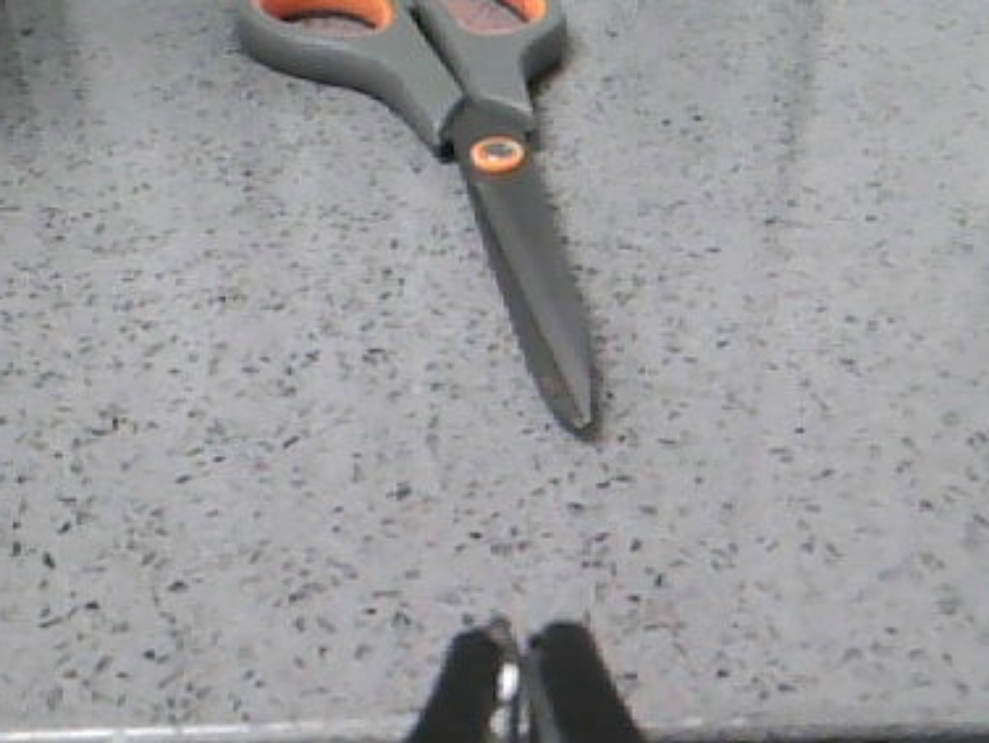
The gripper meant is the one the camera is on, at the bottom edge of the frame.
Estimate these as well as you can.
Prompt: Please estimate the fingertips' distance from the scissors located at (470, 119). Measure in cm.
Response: 18.4

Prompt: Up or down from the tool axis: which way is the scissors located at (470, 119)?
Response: up

